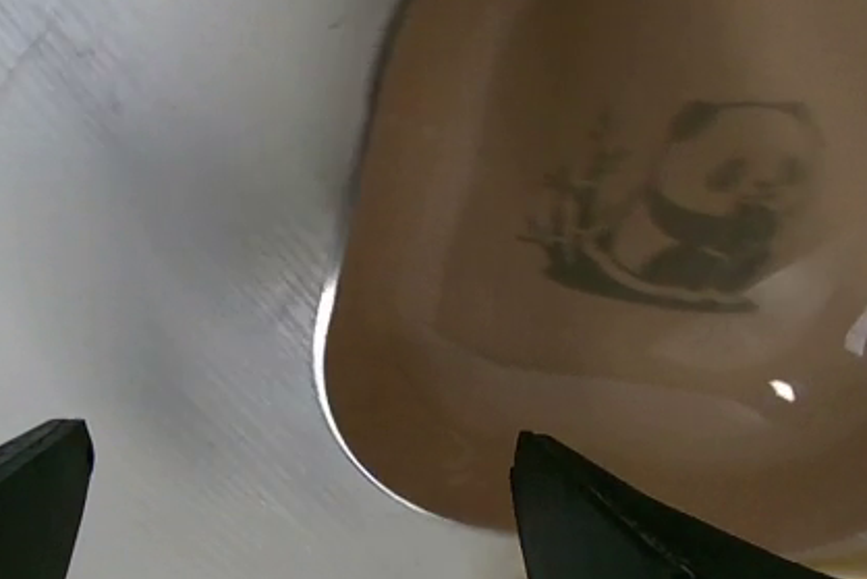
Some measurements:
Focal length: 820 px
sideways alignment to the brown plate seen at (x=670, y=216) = 78 millimetres right
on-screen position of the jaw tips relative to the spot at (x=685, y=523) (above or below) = above
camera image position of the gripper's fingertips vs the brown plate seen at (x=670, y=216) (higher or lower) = lower
